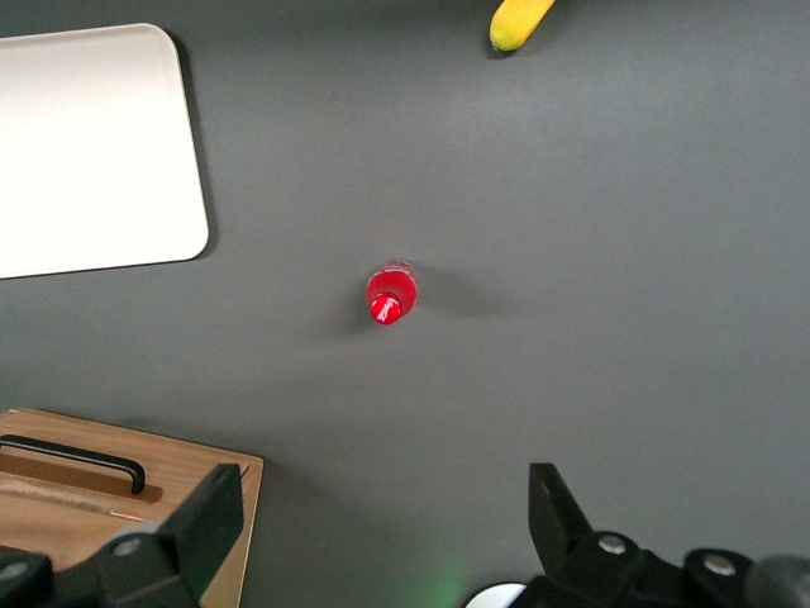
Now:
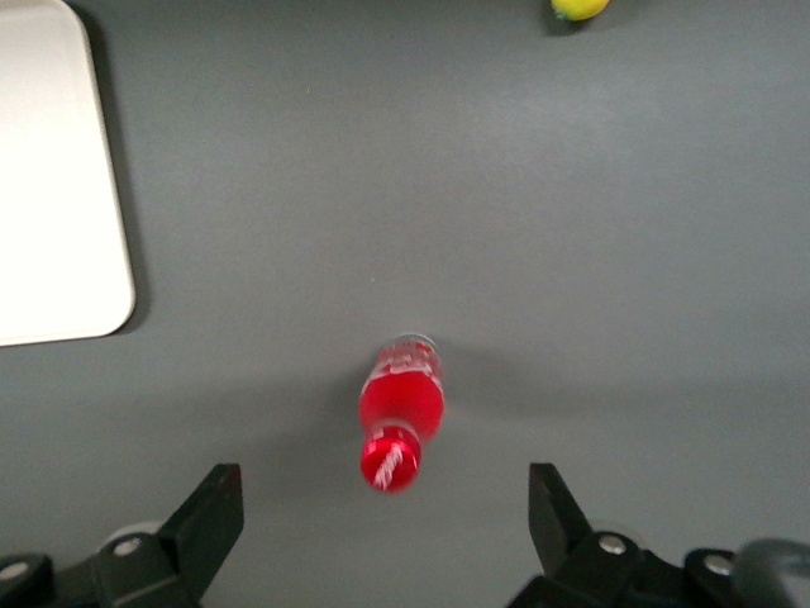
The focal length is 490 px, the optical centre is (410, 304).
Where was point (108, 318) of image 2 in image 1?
[189, 248]
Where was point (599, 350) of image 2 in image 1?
[521, 271]
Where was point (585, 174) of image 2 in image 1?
[513, 152]
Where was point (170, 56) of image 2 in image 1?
[233, 67]
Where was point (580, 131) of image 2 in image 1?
[509, 123]
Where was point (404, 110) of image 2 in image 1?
[392, 107]
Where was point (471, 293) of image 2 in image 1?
[436, 232]
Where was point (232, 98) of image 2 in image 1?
[276, 97]
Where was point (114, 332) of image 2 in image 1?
[194, 257]
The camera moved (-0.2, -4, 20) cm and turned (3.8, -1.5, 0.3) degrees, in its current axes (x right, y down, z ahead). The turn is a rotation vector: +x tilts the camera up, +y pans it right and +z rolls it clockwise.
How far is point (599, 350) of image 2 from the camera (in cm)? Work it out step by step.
Same point in image 1: (521, 271)
Lens distortion: small
With the camera's turn undone = (521, 271) rotated by (-3.8, 1.5, -0.3) degrees = (534, 303)
Disparity in x = 534 - 599 = -65 px
Pixels from centre = 534 - 410 = 124 px
Depth = (focal length · move right - pixels from centre · move ahead) / disparity = (490 · (-0.2) - 124 · 20) / (-65) = (-98 - 2480) / (-65) = -2578 / (-65) = 39.7 cm
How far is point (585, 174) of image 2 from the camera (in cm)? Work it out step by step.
Same point in image 1: (513, 152)
Lens distortion: small
With the camera's turn undone = (513, 152) rotated by (-3.8, 1.5, -0.3) degrees = (524, 186)
Disparity in x = 524 - 585 = -61 px
Pixels from centre = 524 - 410 = 114 px
Depth = (focal length · move right - pixels from centre · move ahead) / disparity = (490 · (-0.2) - 114 · 20) / (-61) = (-98 - 2280) / (-61) = -2378 / (-61) = 39.0 cm
